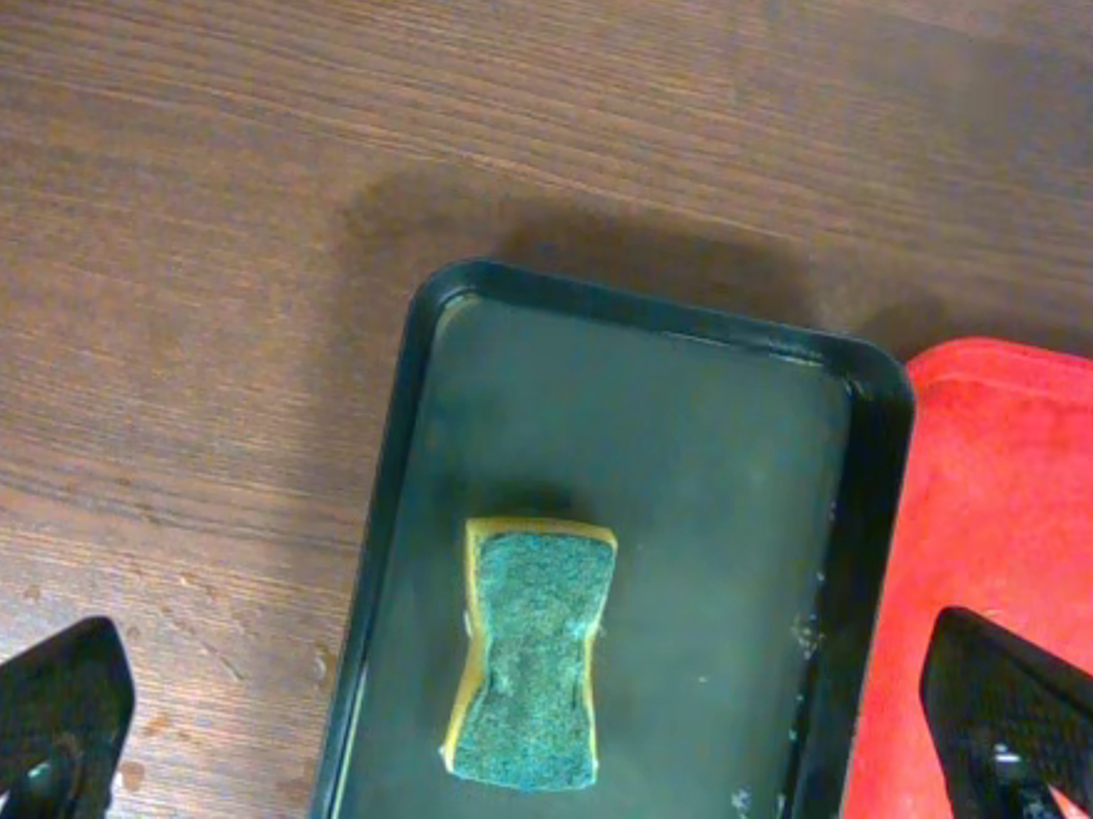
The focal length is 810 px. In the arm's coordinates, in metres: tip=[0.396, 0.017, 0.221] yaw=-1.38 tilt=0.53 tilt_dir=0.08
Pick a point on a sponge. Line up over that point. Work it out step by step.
Sponge: at (536, 653)
Going straight down, the gripper lands at: (494, 499)
Offset right in the picture ≈ 0.016 m
Offset up in the picture ≈ -0.053 m
Picture right, in the arm's axes = (cos(yaw), sin(yaw)) = (cos(-1.38), sin(-1.38)) = (0.190, -0.982)
Picture up, in the arm's axes = (-sin(yaw), cos(yaw)) = (0.982, 0.190)
Move = offset right × picture right + offset up × picture up = 0.016 × (0.190, -0.982) + (-0.053) × (0.982, 0.190) = (-0.049, -0.026) m
Target = tip + move = (0.396, 0.017) + (-0.049, -0.026) = (0.347, -0.009) m
Length of the move = √((-0.049)² + (-0.026)²) = 0.055 m
Lined up already (within 0.02 m)? 0.055 ≥ 0.02, so no
